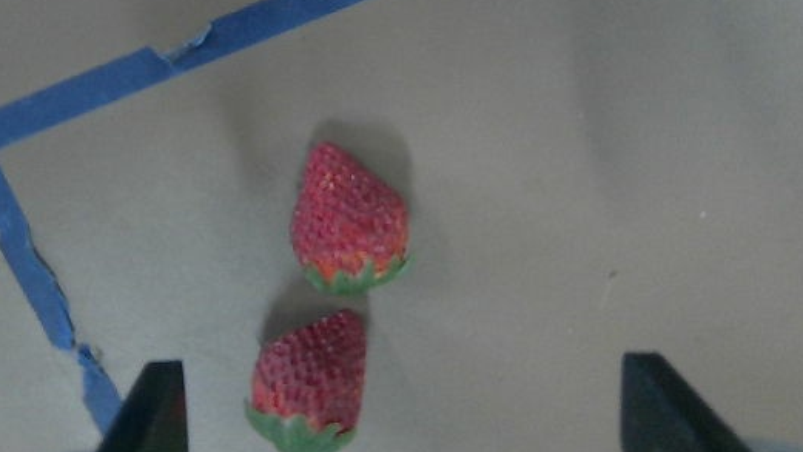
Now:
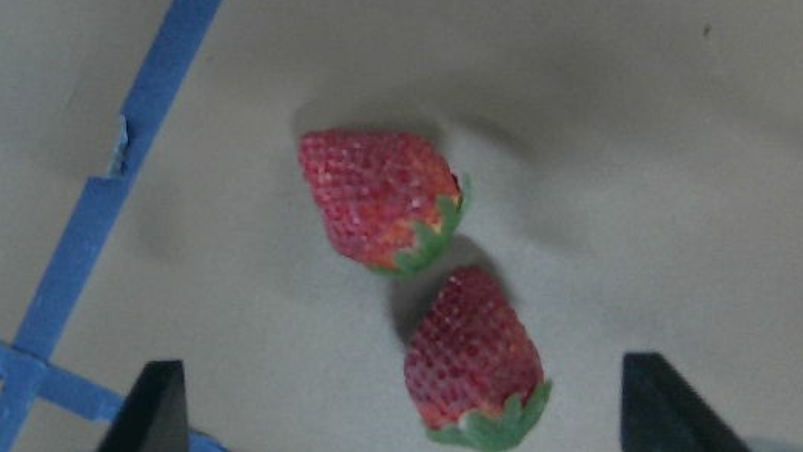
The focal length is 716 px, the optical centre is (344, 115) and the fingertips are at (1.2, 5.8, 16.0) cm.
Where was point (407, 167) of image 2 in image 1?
[390, 220]
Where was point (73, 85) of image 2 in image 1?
out of view
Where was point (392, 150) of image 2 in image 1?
[387, 201]
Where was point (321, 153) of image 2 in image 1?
[333, 164]
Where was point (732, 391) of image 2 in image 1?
out of view
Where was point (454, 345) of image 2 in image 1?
[320, 361]
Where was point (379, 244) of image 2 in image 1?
[334, 257]
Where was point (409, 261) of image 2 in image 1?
[342, 283]
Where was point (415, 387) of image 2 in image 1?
[267, 372]
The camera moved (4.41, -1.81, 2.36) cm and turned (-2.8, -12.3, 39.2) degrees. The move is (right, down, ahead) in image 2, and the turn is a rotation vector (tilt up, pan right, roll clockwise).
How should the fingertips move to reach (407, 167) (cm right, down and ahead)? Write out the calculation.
In image 1: (390, 220)
Lens distortion: small
Without the rotation = (390, 220) rotated by (2.8, 12.3, -39.2) degrees = (584, 84)
Shift in x = 584 - 407 = 177 px
Pixels from centre = 584 - 344 = 240 px
Depth = (focal length * move right - pixels from centre * move ahead) / shift = (716 * 4.41 - 240 * 2.36) / 177 = (3157.56 - 566.4) / 177 = 2591.16 / 177 = 14.6 cm
Right of the camera = (x - centre x) * depth / focal length = (407 - 344) * 14.6 / 716 = 1.3 cm
Down from the camera = (y - centre y) * depth / focal length = (167 - 115) * 14.6 / 716 = 1.1 cm
From the fingertips = (right, down, depth) - fingertips = (1.3, 1.1, 14.6) - (1.2, 5.8, 16.0) = (0.1, -4.7, -1.4) cm
Between the fingers? no
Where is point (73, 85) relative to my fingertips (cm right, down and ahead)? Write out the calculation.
In image 1: out of view, so can't triangulate
Depth by eye ≈ 16.4 cm
Right of the camera = (x - centre x) * depth / focal length = (73 - 344) * 16.4 / 716 = -6.2 cm
Down from the camera = (y - centre y) * depth / focal length = (85 - 115) * 16.4 / 716 = -0.7 cm
From the fingertips = (right, down, depth) - fingertips = (-6.2, -0.7, 16.4) - (1.2, 5.8, 16.0) = (-7.4, -6.5, 0.4) cm
Between the fingers? no
